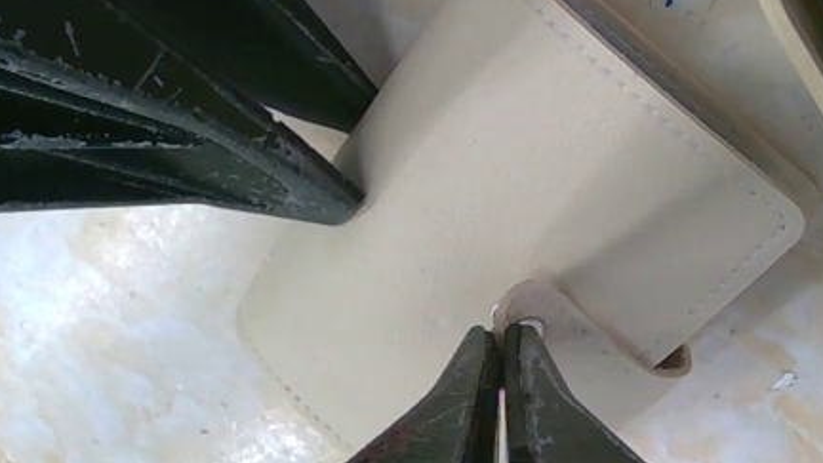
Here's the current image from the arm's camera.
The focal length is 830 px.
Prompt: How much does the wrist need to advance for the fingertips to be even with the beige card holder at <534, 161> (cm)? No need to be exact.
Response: Around 2 centimeters

